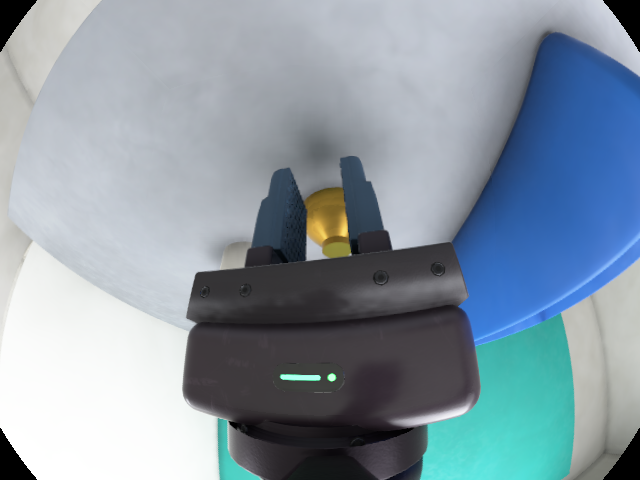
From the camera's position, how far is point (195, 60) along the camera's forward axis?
3.24 inches

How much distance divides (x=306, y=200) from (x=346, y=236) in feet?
0.144

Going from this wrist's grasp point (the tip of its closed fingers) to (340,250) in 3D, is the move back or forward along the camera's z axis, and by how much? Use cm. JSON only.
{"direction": "forward", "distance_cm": 4.5}

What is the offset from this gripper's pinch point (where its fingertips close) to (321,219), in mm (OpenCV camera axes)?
(0, 15, 39)

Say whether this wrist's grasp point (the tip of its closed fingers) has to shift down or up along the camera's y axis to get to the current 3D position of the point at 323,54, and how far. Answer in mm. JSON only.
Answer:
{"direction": "up", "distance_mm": 66}

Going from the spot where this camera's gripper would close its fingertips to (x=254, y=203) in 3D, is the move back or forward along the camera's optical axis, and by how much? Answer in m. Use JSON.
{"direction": "forward", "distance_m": 0.056}

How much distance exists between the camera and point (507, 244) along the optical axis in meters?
0.134

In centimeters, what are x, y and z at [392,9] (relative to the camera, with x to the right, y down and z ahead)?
(3.6, -11.5, 6.4)

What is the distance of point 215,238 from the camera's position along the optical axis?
0.226 m

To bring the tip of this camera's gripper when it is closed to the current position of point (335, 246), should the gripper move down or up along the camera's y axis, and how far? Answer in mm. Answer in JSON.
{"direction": "down", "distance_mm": 36}

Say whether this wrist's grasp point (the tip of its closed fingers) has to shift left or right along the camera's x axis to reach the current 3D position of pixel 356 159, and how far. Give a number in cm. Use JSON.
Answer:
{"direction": "right", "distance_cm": 1.7}

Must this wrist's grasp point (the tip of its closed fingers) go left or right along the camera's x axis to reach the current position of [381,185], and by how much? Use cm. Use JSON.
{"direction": "right", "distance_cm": 4.8}

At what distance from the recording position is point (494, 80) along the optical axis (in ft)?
0.279

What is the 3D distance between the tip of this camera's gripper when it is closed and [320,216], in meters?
0.041

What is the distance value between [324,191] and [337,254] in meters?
0.051

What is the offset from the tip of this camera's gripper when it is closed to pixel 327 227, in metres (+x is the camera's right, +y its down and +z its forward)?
(0.005, 0.021, 0.039)

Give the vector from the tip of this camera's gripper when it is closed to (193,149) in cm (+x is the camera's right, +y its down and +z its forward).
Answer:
(-9.2, -3.4, 0.6)

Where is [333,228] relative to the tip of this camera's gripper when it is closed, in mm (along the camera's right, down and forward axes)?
(9, 22, 38)

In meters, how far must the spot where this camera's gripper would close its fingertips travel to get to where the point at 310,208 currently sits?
0.044

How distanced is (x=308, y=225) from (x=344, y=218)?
1.18 inches
